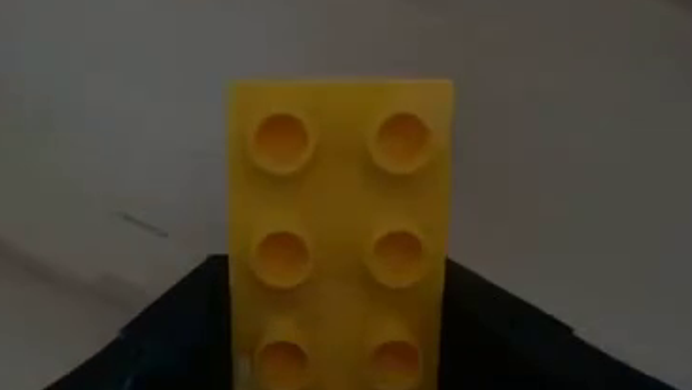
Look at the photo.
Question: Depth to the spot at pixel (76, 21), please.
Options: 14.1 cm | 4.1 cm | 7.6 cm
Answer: 14.1 cm

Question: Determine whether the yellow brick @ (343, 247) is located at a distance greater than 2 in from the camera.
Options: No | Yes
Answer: Yes

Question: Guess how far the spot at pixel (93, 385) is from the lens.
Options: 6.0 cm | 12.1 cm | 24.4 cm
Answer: 6.0 cm

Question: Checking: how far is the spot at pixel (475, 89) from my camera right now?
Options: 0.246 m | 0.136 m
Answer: 0.136 m

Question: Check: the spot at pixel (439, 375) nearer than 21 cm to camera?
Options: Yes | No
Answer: Yes

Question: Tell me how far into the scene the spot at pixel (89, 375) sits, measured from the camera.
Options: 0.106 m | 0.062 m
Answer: 0.062 m

